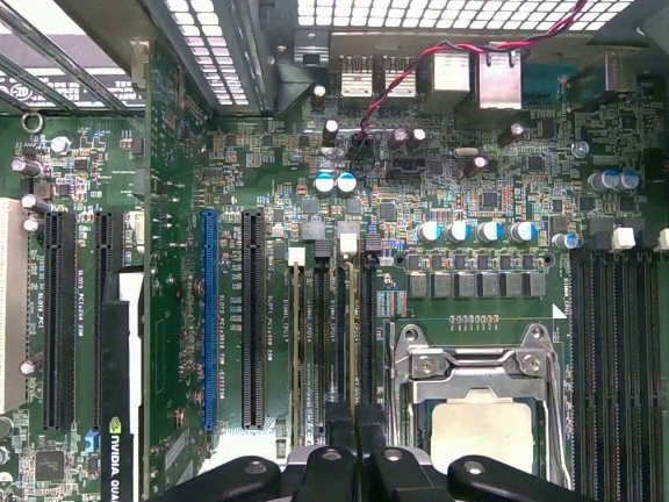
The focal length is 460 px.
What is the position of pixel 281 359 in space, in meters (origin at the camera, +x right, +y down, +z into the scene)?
(-0.023, 0.047, 0.198)

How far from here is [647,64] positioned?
0.198m

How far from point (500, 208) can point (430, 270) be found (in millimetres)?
42

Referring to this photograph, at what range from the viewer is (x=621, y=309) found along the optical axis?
0.205 metres

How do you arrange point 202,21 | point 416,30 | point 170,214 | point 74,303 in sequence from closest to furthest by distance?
point 202,21
point 170,214
point 416,30
point 74,303

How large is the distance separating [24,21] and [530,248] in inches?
7.90

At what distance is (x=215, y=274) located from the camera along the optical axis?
195 millimetres

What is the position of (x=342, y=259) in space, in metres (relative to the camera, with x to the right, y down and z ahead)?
(0.003, 0.004, 0.194)

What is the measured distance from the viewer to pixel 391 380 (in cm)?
19.7

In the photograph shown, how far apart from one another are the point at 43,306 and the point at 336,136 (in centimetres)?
14.3

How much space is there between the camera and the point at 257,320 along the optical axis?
0.196 metres

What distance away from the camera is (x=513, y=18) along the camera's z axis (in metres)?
0.161

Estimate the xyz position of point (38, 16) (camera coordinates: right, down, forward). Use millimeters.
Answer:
(-80, -63, 120)

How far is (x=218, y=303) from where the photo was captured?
197 mm

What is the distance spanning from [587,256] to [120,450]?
0.632ft

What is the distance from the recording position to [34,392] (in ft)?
0.629

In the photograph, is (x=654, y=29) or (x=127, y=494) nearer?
(x=127, y=494)

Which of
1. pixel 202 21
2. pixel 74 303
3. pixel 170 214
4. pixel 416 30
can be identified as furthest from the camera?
pixel 74 303

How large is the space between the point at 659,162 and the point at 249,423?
215 mm

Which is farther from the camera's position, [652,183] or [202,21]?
[652,183]

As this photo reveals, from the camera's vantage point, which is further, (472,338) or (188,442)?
(472,338)

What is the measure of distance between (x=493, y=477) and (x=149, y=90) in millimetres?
130

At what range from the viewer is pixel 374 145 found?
201 mm
